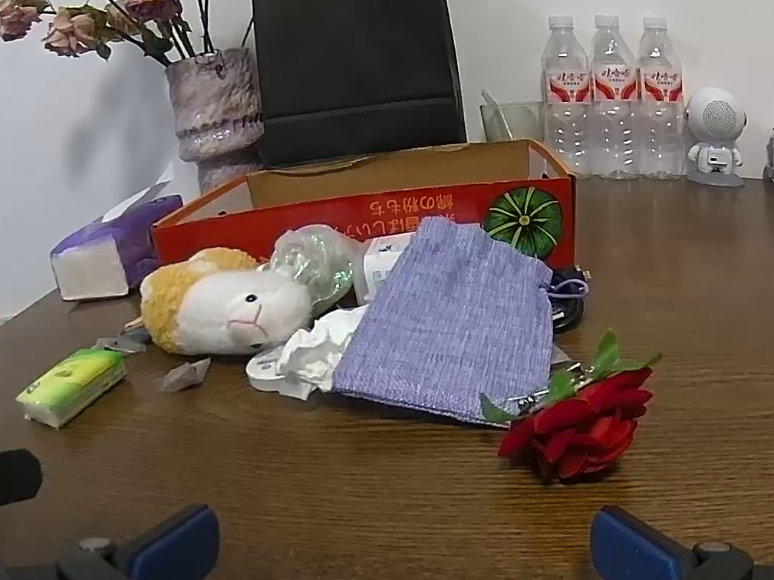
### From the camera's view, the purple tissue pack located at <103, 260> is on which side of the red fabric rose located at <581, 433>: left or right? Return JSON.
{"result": "left"}

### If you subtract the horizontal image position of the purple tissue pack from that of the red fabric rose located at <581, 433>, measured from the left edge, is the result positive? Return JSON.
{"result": "yes"}

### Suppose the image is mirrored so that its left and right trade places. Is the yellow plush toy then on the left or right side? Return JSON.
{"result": "right"}

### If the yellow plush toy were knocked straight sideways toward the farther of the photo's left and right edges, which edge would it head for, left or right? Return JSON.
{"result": "right"}

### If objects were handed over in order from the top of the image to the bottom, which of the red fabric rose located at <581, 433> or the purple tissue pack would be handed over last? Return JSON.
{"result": "the red fabric rose"}

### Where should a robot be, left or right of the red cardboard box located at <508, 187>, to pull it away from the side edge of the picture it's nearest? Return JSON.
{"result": "left"}

